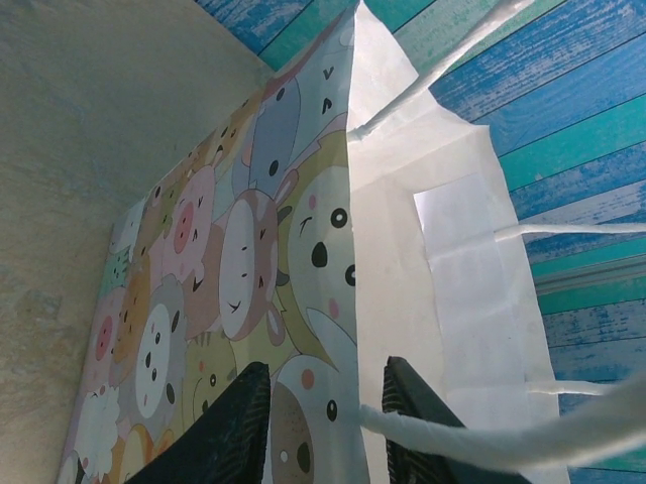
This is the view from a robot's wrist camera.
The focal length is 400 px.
1. distance gripper fingertips→the paper bag near [281, 251] (centimeters)?
4.4 centimeters
